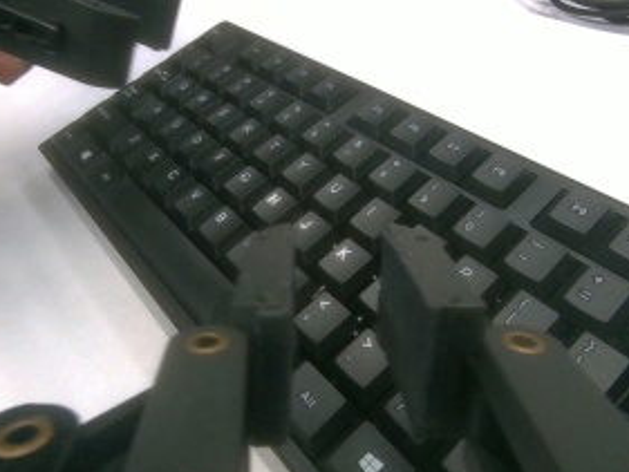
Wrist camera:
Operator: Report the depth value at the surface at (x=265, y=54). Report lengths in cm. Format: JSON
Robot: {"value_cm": 24.1}
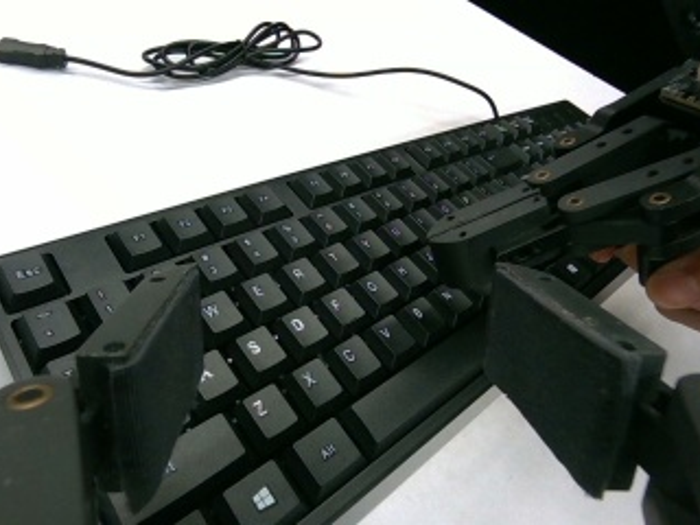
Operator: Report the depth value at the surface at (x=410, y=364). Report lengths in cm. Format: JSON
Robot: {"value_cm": 17.3}
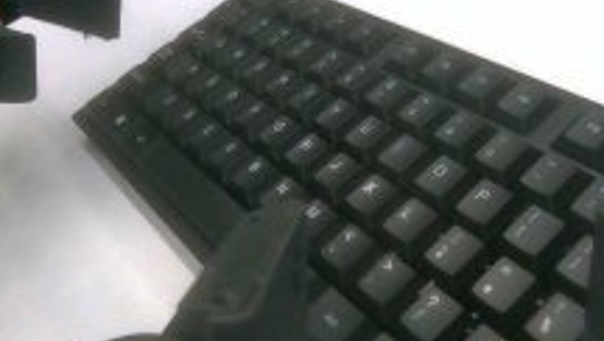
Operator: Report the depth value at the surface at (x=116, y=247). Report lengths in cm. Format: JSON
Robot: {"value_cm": 26.0}
